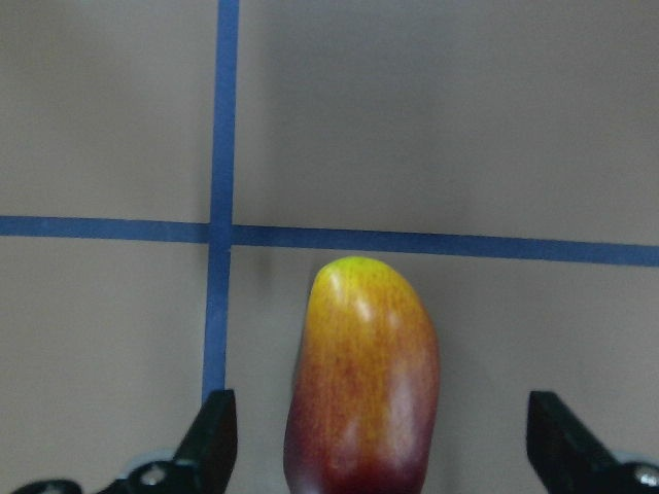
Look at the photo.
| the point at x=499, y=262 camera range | 24.2 cm |
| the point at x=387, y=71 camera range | 23.4 cm |
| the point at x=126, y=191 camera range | 23.9 cm |
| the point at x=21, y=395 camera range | 24.8 cm |
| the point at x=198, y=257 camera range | 24.3 cm |
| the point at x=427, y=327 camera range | 20.6 cm |
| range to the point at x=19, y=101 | 23.5 cm |
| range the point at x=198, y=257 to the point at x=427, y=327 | 11.9 cm |
